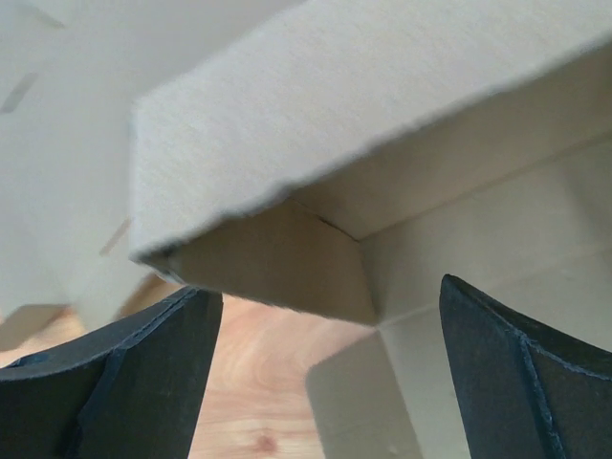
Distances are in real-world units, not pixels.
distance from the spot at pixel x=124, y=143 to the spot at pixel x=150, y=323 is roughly 14 in
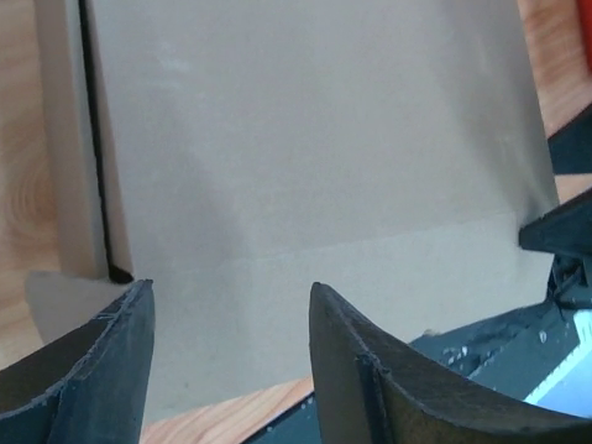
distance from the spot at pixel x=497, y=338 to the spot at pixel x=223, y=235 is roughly 12 in
